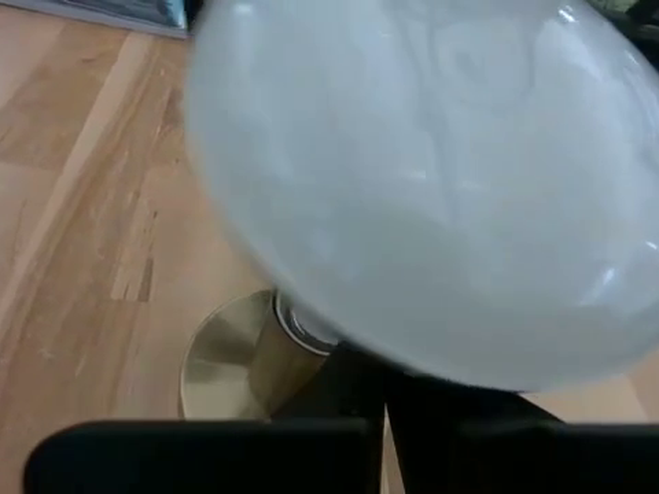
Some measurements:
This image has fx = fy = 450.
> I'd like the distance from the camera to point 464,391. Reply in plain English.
Point 464,391 sits about 6.5 centimeters away.
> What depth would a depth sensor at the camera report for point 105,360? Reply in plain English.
Estimated at 19.0 centimeters.
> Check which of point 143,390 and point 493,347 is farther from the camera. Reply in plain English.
Looks like point 143,390.
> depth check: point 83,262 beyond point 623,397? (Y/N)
N
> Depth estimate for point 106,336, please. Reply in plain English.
About 19.6 centimeters.
